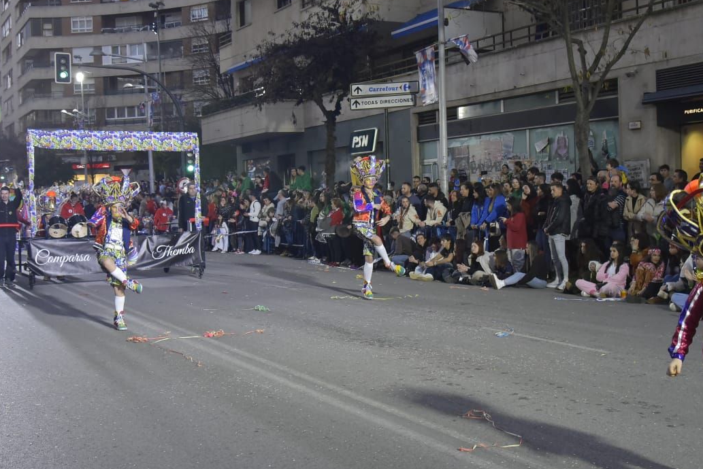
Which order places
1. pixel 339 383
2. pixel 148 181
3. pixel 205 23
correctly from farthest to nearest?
pixel 205 23
pixel 148 181
pixel 339 383

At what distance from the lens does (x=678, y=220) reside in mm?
4872

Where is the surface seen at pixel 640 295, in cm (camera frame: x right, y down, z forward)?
(429, 90, 1238)

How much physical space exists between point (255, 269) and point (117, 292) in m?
8.43

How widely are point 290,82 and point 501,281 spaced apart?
48.2ft

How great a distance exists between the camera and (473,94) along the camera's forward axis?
80.5 ft

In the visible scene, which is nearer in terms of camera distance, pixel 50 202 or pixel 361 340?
pixel 361 340

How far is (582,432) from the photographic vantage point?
5.82 metres

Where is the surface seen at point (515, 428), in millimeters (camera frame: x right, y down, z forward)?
(1164, 1377, 5970)

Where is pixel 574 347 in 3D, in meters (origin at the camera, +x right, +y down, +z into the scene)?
(2.37, 1.20, 8.90)

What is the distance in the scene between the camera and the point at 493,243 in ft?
52.7

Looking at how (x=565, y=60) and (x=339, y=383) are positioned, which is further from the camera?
(x=565, y=60)

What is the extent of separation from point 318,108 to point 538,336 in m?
24.3

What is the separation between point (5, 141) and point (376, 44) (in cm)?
5773

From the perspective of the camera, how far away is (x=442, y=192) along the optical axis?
1838cm

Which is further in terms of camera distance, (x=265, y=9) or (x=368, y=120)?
(x=265, y=9)

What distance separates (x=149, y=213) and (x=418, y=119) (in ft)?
32.2

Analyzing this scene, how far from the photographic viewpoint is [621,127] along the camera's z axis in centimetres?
1980

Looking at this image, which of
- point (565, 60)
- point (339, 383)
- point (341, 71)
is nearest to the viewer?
point (339, 383)

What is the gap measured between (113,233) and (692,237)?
28.3 ft

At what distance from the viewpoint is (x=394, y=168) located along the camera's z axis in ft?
95.8

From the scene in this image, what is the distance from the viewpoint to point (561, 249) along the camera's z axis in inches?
563

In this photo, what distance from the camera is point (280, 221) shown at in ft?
79.7
